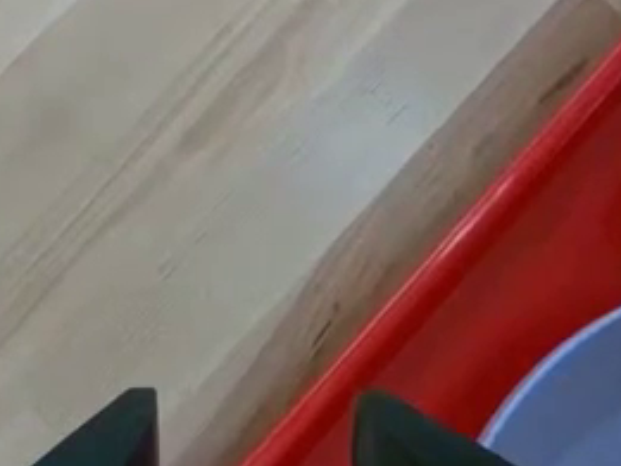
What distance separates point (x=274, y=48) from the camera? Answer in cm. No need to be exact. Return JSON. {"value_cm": 31}
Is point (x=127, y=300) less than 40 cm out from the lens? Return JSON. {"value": true}
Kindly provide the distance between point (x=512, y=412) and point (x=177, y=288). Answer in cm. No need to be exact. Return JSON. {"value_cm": 13}
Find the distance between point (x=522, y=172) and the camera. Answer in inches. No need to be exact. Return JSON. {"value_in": 12}
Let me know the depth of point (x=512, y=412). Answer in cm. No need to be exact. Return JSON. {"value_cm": 29}
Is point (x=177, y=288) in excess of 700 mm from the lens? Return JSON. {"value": false}
